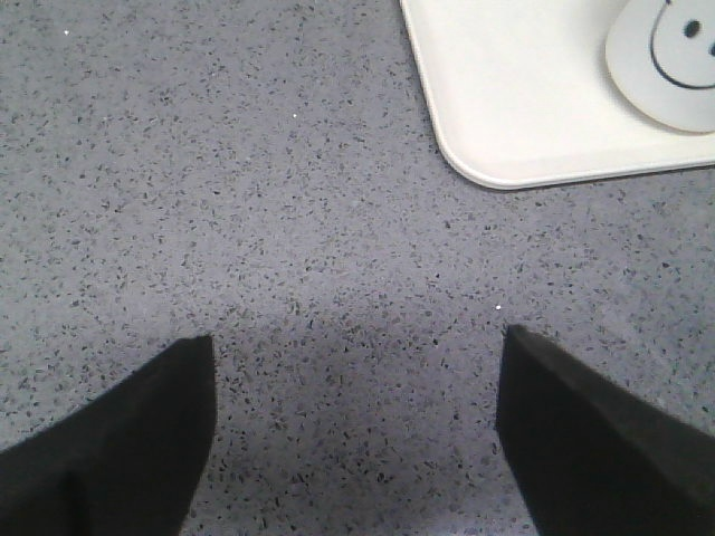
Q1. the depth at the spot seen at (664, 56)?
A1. 27.4 centimeters

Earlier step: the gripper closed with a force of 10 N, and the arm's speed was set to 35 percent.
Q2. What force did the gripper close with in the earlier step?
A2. 10 N

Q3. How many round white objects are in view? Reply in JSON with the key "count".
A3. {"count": 1}

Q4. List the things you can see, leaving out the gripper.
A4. a white tray, a round white object, a speckled grey surface

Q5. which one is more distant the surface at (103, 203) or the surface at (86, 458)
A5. the surface at (103, 203)

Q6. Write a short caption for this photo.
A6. A robot gripper's dark fingers hover above a speckled grey surface, with part of a white tray at the top right.

